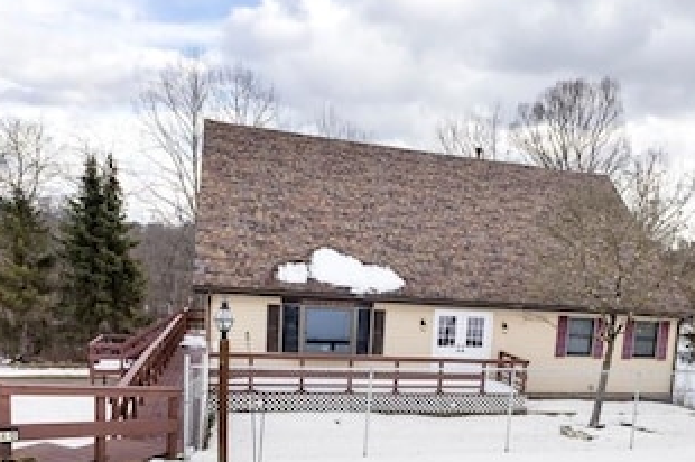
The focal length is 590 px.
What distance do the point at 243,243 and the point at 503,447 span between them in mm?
8123

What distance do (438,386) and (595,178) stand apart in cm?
933

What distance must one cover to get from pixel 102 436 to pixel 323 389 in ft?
19.5

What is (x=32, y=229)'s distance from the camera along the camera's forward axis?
24.7m

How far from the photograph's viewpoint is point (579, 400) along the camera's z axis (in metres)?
15.2

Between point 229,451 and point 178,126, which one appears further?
point 178,126

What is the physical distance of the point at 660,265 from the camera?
12.4 m

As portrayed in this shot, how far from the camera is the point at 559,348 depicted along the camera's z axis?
15.5 meters

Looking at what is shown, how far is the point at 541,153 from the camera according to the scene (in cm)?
2889

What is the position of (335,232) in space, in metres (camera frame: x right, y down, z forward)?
(-0.22, 0.11, 15.95)

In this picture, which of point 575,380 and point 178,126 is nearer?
point 575,380

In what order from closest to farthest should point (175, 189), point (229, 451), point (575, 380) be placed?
point (229, 451) → point (575, 380) → point (175, 189)

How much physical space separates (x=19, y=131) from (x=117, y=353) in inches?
871

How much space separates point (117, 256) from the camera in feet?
81.0

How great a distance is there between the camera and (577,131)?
2843cm

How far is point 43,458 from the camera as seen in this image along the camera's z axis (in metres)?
7.35

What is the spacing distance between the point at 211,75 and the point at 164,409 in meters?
22.6

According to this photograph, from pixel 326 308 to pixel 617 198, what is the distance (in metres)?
7.47

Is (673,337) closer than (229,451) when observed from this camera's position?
No

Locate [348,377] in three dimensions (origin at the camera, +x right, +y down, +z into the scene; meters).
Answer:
(0.08, 3.31, 13.07)

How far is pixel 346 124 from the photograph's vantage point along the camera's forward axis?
32318 millimetres

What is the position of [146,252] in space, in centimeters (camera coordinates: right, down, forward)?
(-1243, 166, 4045)

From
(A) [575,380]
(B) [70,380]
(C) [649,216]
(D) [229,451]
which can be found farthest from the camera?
(B) [70,380]
